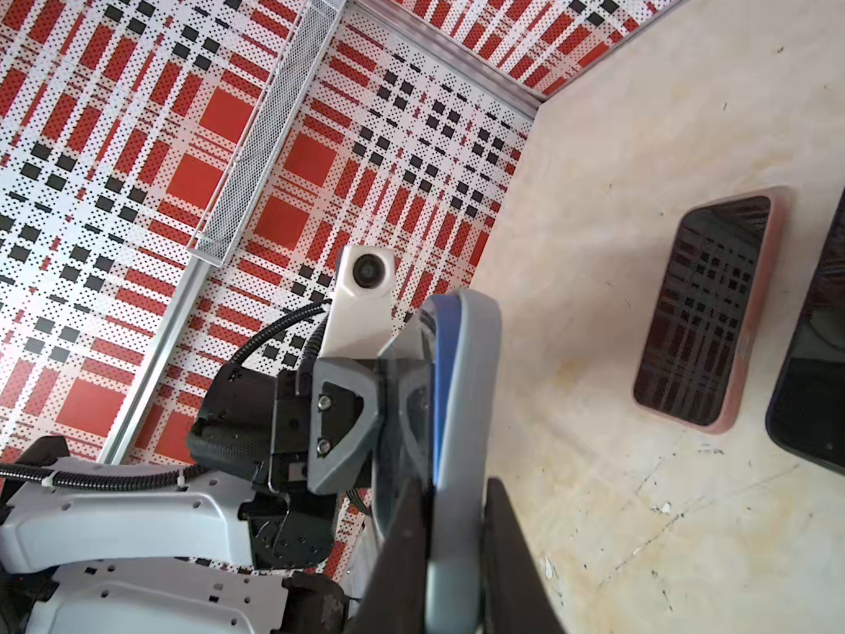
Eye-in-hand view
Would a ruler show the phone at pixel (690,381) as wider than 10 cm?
no

